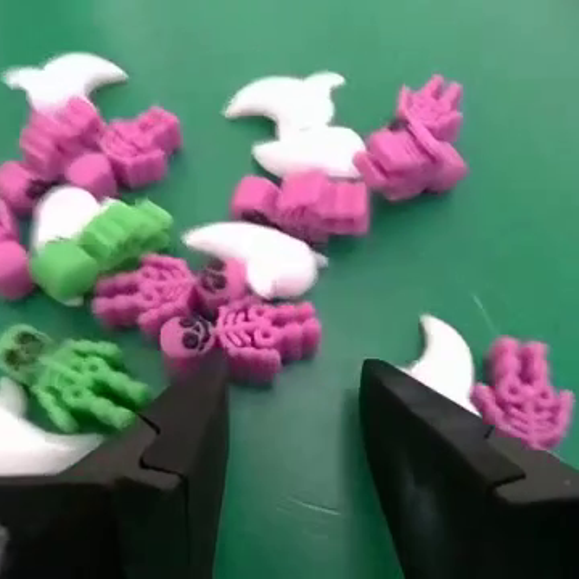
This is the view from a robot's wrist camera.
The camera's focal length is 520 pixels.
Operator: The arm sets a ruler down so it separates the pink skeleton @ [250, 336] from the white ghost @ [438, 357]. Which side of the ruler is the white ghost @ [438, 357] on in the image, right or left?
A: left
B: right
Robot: B
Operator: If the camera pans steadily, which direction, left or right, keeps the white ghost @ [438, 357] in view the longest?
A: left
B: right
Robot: B
